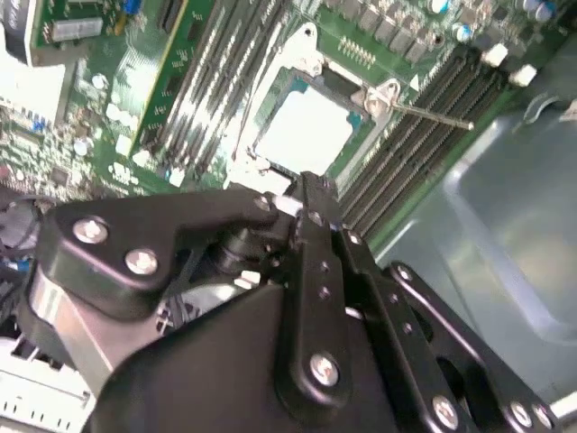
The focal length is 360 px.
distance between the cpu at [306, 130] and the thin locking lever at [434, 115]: 8 centimetres.
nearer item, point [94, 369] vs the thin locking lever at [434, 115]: Point [94, 369].
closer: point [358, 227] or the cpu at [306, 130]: The cpu at [306, 130].
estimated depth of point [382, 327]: 8 centimetres.
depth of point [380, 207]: 24 centimetres.
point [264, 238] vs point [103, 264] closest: Point [103, 264].
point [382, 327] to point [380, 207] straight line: 17 centimetres.
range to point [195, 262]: 10 centimetres.
